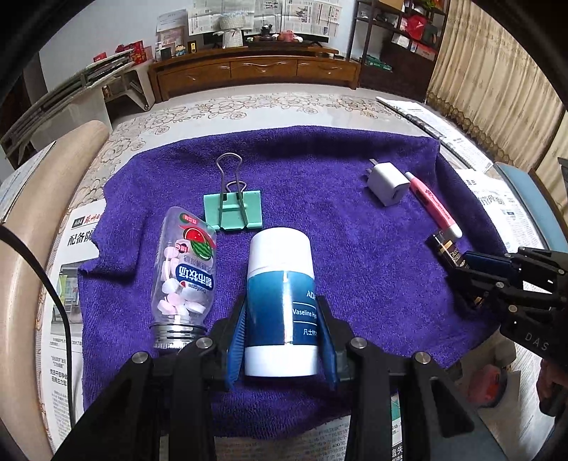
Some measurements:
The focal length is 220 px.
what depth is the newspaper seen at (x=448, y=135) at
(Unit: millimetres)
319mm
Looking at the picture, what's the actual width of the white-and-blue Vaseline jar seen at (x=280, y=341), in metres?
0.032m
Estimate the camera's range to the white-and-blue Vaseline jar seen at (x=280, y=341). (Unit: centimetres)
8.4cm
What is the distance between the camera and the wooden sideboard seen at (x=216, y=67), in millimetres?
1250mm
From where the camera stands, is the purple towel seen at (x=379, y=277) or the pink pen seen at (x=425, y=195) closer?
the purple towel
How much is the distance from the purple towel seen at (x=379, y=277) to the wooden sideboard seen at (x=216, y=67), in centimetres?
192.1cm
